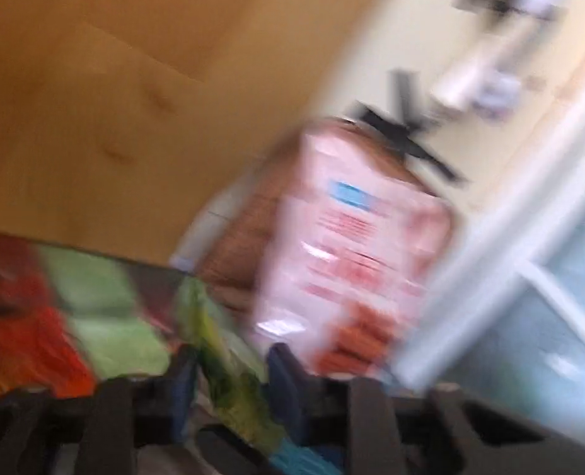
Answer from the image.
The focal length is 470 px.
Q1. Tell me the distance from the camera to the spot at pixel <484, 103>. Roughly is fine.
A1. 40 centimetres.

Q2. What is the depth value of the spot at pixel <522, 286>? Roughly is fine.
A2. 61 centimetres.

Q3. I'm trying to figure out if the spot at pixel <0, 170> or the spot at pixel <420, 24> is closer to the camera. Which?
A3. The spot at pixel <0, 170>.

